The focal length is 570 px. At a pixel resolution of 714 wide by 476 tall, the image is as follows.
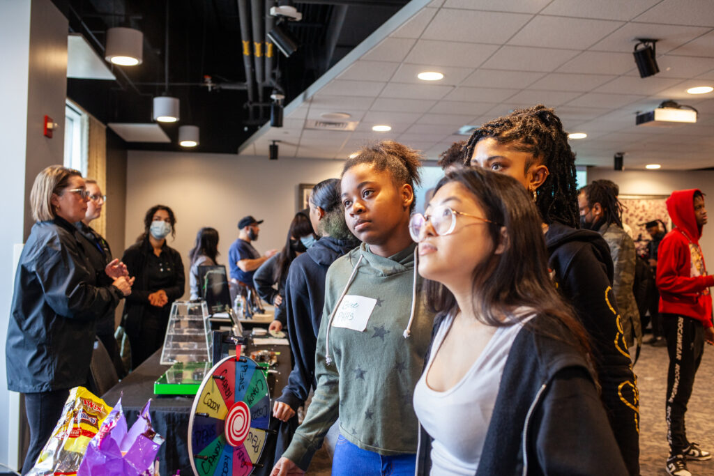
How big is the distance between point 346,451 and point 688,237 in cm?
302

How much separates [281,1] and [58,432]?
365 cm

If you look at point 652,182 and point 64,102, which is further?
point 652,182

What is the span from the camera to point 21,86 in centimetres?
330

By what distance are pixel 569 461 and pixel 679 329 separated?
3.11m

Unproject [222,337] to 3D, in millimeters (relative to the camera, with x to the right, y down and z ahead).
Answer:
(-427, 317, 1799)

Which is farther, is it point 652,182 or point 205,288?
point 652,182

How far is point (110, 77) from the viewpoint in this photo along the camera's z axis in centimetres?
548

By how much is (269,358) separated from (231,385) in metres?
1.73

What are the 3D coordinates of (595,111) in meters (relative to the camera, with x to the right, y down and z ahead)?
(2.47, -1.31, 5.87)

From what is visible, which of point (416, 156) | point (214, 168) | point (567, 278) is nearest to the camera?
point (567, 278)

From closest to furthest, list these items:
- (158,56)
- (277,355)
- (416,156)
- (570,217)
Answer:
(570,217) < (416,156) < (277,355) < (158,56)

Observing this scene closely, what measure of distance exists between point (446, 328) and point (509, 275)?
0.71ft

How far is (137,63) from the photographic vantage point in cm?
493

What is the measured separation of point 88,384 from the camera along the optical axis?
8.61 ft

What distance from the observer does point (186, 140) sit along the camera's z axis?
7.72 m

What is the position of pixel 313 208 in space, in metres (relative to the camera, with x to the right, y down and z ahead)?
(-0.17, -0.11, 2.15)

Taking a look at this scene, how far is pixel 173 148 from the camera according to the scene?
9.33m

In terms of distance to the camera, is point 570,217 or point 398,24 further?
point 398,24

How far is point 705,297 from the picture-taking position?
3.35m

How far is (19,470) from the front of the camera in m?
3.22

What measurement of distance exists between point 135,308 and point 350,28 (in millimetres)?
3803

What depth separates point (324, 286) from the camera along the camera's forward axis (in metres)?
1.86
